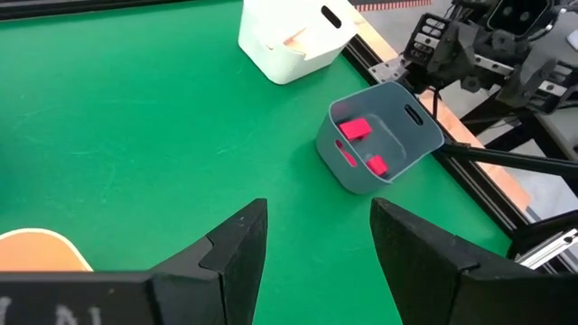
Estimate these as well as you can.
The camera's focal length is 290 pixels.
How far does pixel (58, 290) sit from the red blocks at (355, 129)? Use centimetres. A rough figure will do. 48
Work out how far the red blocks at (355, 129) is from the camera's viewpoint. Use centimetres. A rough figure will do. 49
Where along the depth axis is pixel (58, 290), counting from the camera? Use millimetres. 35
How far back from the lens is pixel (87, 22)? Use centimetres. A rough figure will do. 43
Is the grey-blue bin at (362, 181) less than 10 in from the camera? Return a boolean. false
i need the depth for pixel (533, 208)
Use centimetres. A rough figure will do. 64
